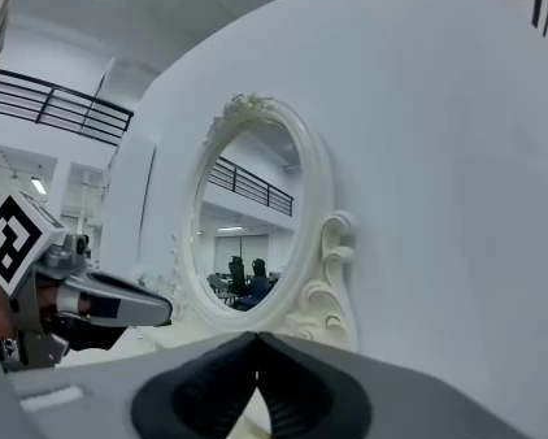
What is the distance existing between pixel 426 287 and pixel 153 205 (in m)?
1.31

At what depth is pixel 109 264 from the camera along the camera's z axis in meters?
0.98

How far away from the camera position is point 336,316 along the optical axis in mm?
323

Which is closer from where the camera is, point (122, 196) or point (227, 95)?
point (227, 95)

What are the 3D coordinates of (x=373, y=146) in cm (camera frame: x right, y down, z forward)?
(21.5, -16.0, 39.5)

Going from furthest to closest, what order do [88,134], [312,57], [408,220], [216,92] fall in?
[88,134], [216,92], [312,57], [408,220]

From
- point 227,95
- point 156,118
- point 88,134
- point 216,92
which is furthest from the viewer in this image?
point 88,134

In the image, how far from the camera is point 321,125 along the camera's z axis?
480 millimetres

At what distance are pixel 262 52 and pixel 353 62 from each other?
0.49 meters

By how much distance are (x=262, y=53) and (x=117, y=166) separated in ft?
3.71

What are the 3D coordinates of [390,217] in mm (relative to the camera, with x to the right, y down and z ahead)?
(223, -6, 351)

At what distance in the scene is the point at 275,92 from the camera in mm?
613

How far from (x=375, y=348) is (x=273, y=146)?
55.8cm

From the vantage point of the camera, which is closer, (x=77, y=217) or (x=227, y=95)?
(x=227, y=95)

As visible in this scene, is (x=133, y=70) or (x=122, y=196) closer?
(x=122, y=196)

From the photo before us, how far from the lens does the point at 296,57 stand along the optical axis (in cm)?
59.1

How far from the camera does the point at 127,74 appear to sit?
2.96 meters

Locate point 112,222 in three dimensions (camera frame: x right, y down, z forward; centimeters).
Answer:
(-103.8, 0.5, 102.8)

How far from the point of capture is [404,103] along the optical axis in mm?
365

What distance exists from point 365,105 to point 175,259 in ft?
2.52

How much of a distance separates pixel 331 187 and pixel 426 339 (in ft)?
1.12

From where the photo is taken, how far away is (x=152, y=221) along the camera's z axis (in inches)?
41.41

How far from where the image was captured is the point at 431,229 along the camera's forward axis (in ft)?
0.99
